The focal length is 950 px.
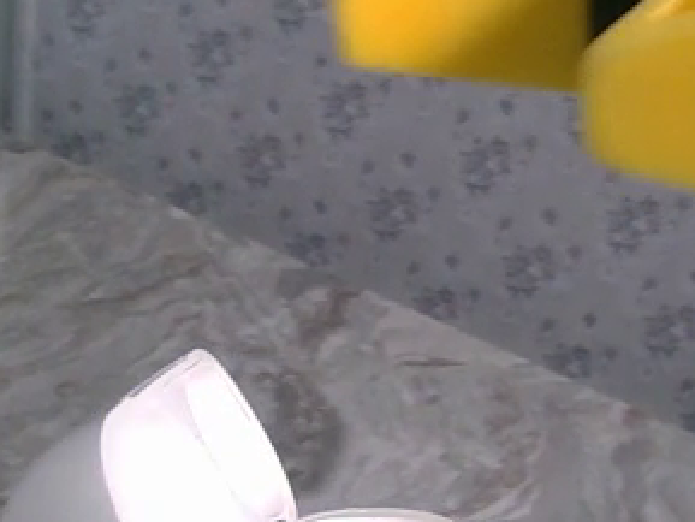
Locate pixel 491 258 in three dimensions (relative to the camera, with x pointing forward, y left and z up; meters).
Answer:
(0.738, -0.112, 0.001)

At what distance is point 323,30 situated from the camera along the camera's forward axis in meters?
0.723

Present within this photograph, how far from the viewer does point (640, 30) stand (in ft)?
0.377

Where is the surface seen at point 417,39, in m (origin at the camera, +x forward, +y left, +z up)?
(0.173, -0.012, 0.039)

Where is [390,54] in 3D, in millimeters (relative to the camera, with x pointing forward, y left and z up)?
(171, -8, 36)

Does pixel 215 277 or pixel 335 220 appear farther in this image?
pixel 335 220

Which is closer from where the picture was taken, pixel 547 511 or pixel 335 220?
pixel 547 511

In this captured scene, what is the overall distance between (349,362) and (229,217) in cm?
24.1

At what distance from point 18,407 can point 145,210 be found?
25.1cm

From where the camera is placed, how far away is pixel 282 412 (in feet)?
1.837

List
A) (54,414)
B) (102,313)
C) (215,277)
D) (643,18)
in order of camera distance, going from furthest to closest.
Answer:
1. (215,277)
2. (102,313)
3. (54,414)
4. (643,18)

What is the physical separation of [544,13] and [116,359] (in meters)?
0.433

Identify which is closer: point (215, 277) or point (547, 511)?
point (547, 511)

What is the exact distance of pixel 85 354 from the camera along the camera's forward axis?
22.19 inches

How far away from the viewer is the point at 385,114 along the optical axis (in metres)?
0.729

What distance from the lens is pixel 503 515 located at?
0.529 m

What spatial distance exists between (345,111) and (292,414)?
274 millimetres

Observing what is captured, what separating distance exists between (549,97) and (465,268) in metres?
0.148

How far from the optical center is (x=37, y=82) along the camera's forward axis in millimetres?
838

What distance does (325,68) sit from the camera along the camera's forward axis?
2.407 ft

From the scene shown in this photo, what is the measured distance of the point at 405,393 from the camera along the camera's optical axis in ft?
1.993

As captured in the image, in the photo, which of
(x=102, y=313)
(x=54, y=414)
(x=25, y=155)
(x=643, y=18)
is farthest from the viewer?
(x=25, y=155)

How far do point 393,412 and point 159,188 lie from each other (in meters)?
0.347
